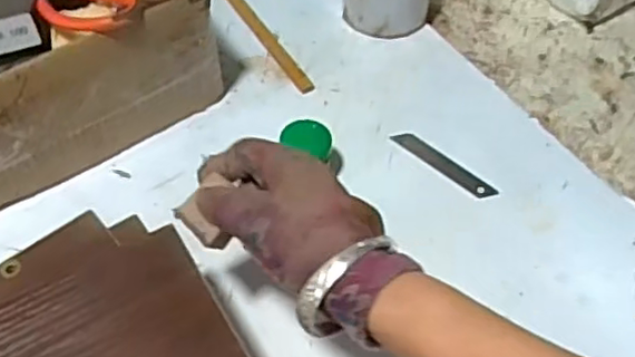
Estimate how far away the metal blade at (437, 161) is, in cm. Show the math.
Endpoints: (397, 134), (491, 197)
Real span ≈ 9.5 cm
Span in pixels = √((491 − 397)² + (197 − 134)²) = 113 px
Focal length ≈ 730 px
Depth = focal length × real span / span in pixels = 730 × 9.5 / 113 = 61.4 cm
